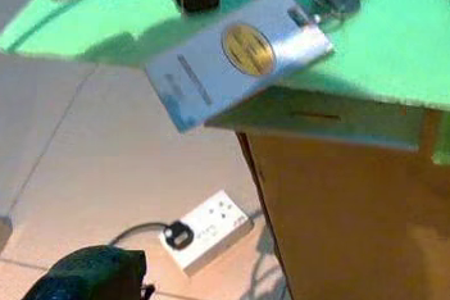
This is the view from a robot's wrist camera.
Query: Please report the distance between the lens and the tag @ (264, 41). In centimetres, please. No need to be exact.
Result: 25 cm.
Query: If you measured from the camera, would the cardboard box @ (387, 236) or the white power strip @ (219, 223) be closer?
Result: The cardboard box.
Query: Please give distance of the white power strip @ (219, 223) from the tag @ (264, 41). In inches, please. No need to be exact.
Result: 24 in.
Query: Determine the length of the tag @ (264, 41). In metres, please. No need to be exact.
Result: 0.08 m.
